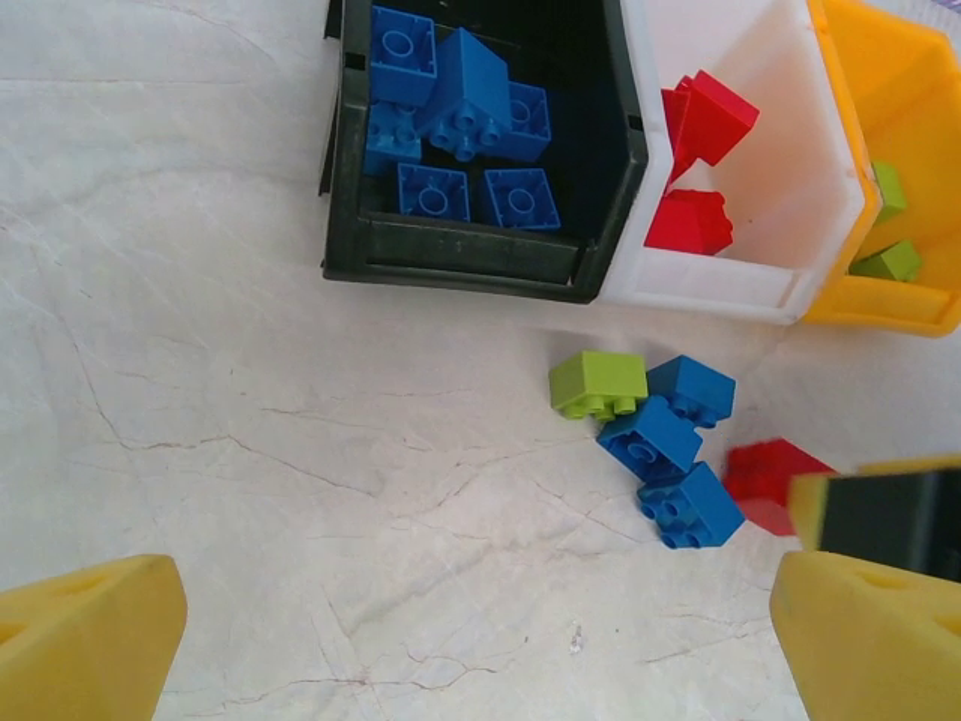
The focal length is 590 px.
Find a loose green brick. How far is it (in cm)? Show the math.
Pixel: (598, 382)
Opposite edges: (550, 386), (646, 386)
Size in the image = 646 - 550 = 96 px
True size ≈ 4.3 cm
Distance from the camera = focal length × true size / size in the image = 590 × 4.3 / 96 = 26.4 cm
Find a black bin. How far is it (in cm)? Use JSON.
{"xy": [451, 256], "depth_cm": 23.7}
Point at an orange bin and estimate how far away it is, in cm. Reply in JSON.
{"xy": [877, 90], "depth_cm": 37.5}
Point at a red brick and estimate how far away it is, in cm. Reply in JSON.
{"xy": [768, 479], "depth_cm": 27.1}
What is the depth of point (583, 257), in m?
0.25
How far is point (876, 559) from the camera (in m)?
0.21
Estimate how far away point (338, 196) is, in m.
0.21
